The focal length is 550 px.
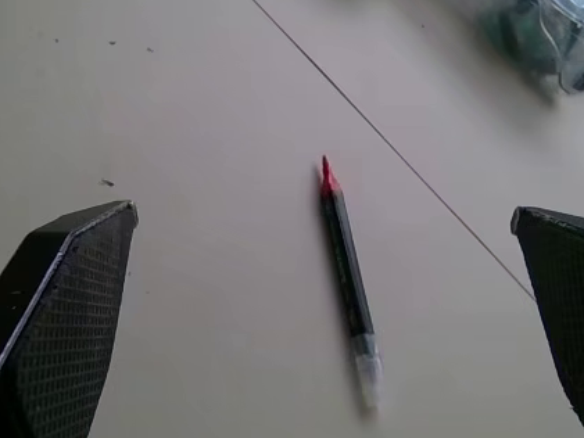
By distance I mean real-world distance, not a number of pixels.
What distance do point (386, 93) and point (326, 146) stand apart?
95 millimetres

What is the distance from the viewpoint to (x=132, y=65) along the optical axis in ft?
1.000

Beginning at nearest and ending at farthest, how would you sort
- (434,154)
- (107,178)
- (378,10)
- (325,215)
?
(107,178) < (325,215) < (434,154) < (378,10)

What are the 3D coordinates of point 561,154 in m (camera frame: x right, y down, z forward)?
(0.236, -0.057, 0.496)

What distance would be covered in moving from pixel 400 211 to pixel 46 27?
0.236 metres

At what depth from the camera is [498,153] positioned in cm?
44.8

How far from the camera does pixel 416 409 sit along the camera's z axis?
0.274 metres

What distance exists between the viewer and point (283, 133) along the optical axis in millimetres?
337

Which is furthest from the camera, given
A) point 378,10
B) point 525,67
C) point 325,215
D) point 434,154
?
point 525,67

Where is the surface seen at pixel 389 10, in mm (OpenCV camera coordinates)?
(86, -186, 485)

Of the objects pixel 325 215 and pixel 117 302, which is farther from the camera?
pixel 325 215

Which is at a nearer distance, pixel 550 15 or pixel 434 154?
pixel 434 154

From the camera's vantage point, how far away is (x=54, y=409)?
0.066m

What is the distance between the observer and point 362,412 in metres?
0.259

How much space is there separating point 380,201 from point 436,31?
24.4 cm

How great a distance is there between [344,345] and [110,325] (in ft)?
0.650

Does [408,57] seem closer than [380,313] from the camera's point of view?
No

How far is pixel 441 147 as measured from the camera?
413 mm

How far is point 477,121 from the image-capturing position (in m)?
0.459

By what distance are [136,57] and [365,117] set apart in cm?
16.4

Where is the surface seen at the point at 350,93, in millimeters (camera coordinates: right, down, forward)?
(41, -91, 393)

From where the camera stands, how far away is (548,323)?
9.8 cm

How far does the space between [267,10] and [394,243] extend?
198 mm
